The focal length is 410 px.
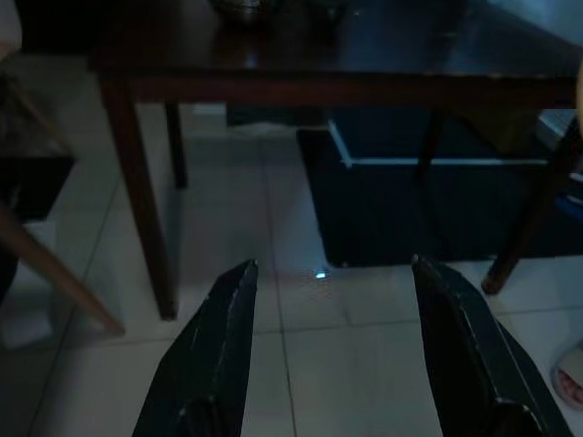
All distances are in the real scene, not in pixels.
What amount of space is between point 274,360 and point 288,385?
67 millimetres

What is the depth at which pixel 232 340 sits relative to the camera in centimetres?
8.1

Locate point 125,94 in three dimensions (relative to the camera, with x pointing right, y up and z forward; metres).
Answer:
(-0.253, 0.190, 0.634)

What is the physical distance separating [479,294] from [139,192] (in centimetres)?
75.5

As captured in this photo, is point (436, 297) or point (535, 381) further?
point (436, 297)

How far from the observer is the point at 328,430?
32.82 inches

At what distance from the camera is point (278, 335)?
3.256 feet

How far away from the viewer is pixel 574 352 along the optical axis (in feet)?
3.238

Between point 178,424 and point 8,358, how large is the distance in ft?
3.561

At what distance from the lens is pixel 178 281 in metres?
1.105

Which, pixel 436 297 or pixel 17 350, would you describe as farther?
pixel 17 350

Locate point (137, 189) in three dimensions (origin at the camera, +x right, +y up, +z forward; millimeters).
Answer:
(-283, 54, 763)

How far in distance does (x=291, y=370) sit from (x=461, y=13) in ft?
3.083

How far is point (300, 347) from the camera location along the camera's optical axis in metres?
0.968

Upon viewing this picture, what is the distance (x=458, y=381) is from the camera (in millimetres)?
77

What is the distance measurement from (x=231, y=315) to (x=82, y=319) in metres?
1.065

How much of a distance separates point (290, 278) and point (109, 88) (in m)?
0.677

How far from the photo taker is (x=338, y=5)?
76.9 cm

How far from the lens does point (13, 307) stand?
3.338 ft

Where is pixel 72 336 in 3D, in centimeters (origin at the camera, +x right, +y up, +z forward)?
(-50.9, -27.5, 96.7)

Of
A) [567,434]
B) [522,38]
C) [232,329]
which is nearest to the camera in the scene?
[567,434]

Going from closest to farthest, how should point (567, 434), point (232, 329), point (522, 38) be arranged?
point (567, 434) < point (232, 329) < point (522, 38)
